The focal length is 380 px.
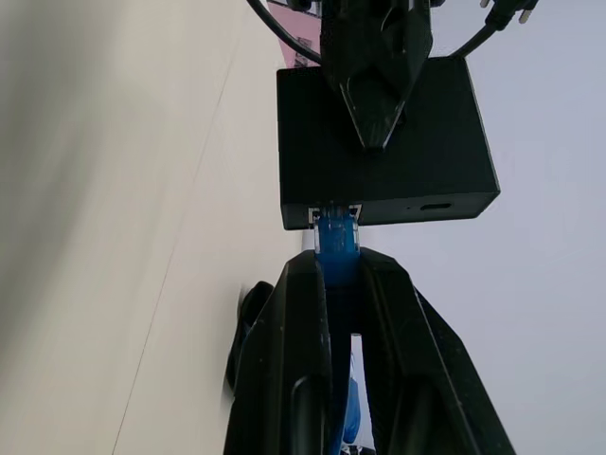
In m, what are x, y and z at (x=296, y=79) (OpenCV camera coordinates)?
(0.000, -0.043, 0.109)

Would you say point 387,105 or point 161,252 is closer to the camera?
point 387,105

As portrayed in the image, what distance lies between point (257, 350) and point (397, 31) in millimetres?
86

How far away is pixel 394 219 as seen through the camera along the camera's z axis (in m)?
0.104

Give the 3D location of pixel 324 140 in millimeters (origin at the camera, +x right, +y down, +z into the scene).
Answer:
(7, -23, 101)

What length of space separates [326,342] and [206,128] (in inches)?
14.14

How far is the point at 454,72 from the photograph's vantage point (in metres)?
0.111

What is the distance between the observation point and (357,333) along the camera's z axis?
0.281 feet

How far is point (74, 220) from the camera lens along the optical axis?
21.4cm

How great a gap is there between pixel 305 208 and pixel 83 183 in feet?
0.590

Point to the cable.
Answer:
(333, 237)

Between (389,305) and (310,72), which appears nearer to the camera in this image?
(389,305)

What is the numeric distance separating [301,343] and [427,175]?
0.060m

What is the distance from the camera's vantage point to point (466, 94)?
0.108 meters

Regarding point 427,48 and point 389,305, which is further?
point 427,48

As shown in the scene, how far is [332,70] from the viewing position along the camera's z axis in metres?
0.103

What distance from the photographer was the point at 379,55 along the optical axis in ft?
0.318

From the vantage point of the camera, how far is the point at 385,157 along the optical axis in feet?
0.326
